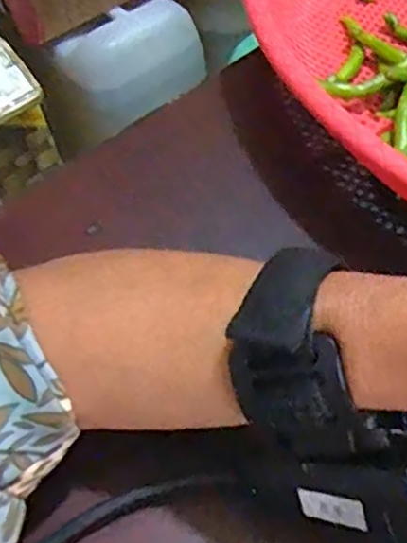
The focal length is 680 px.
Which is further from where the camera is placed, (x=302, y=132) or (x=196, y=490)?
(x=302, y=132)

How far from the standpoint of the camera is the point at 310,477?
243mm

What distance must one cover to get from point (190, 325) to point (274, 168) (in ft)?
0.630

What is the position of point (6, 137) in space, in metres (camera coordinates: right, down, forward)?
(-0.264, -0.183, 0.939)

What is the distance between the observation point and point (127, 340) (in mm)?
235

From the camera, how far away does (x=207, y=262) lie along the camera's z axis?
0.240 metres

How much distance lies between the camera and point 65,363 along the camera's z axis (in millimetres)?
248

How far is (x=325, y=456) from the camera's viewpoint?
238 millimetres

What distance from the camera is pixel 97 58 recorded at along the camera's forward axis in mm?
966

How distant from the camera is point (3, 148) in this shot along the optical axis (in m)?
0.957

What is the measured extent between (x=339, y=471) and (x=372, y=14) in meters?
0.330

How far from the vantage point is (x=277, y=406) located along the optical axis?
0.693 feet

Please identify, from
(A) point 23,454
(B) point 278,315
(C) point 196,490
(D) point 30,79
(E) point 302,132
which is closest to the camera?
(B) point 278,315

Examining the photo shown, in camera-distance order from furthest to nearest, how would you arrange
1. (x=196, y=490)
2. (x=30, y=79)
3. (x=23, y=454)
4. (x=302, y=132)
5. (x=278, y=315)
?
(x=30, y=79), (x=302, y=132), (x=196, y=490), (x=23, y=454), (x=278, y=315)

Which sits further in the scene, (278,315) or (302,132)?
(302,132)

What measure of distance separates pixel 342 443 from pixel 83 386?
0.089 metres

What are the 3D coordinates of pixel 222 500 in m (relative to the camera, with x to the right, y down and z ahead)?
(0.009, 0.087, 0.280)

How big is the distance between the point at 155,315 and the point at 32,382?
1.75 inches

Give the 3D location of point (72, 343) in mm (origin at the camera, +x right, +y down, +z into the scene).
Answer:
(-43, 23, 245)

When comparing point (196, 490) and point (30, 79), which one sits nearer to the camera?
point (196, 490)

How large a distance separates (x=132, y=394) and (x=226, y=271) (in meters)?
0.053

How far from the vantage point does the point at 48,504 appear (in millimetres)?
290

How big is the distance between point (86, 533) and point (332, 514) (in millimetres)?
98
